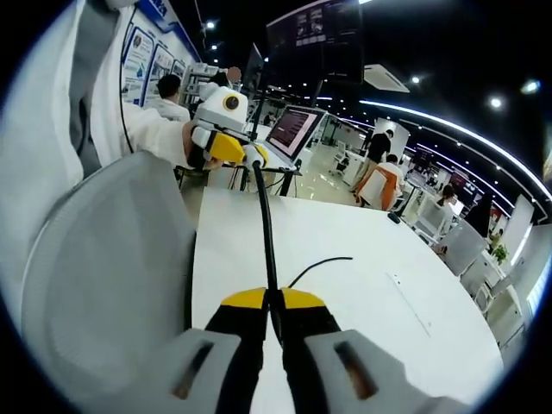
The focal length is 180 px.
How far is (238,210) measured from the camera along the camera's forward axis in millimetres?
591

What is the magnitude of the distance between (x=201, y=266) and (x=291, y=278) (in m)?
0.206

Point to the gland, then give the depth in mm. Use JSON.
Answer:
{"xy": [256, 154], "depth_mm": 171}

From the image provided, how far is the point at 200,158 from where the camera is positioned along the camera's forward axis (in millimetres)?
269

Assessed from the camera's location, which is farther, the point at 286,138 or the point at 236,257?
the point at 286,138

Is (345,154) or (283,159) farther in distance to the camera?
(345,154)

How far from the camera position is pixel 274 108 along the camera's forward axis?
14.291ft

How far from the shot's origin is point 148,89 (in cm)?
155.8

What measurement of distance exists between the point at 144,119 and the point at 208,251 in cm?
32.6

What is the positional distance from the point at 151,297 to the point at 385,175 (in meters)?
2.701

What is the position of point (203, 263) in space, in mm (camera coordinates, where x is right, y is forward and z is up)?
(-159, 365, -123)

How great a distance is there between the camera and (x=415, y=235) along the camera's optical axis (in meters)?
0.848

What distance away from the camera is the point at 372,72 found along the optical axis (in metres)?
2.058

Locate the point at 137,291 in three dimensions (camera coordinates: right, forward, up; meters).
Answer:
(-0.211, 0.195, -0.127)

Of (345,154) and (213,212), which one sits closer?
(213,212)

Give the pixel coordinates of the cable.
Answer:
[266,214]

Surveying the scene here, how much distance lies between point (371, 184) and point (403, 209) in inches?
35.32

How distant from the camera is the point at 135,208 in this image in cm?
23.5

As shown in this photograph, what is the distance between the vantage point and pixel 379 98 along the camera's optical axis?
3.495 metres
